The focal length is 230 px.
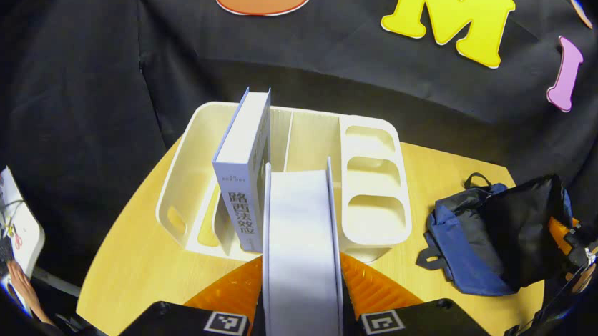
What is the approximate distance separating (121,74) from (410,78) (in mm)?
876

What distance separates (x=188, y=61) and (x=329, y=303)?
74.2 centimetres

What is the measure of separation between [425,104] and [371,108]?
0.160 meters

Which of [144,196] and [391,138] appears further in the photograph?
[144,196]

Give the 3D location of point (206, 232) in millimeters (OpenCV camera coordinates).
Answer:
(-169, 135, 374)

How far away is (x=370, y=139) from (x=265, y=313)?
350 millimetres

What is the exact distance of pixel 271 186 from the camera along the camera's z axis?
13.6 centimetres

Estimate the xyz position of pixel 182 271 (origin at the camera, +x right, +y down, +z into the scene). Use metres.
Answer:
(-0.201, 0.205, 0.318)

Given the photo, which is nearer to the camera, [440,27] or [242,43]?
[440,27]

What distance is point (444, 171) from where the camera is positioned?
1.883 ft

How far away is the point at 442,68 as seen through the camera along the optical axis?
45.2cm

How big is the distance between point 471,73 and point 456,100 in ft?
0.338

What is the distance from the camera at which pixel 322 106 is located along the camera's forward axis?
2.022 feet

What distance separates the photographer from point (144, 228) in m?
0.362

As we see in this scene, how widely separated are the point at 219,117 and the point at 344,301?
38.4 cm

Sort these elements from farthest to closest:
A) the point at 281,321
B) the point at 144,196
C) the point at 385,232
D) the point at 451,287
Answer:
the point at 144,196 > the point at 451,287 > the point at 385,232 > the point at 281,321

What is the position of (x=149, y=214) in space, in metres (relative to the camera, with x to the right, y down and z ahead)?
(-0.308, 0.112, 0.387)

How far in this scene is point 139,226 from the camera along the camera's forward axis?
36.2 cm

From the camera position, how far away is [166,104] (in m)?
0.695

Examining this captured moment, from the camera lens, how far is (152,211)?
39.4 cm

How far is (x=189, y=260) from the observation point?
33.5cm

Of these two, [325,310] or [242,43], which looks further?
[242,43]

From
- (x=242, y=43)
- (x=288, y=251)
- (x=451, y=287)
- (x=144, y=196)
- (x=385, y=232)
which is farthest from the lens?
(x=242, y=43)
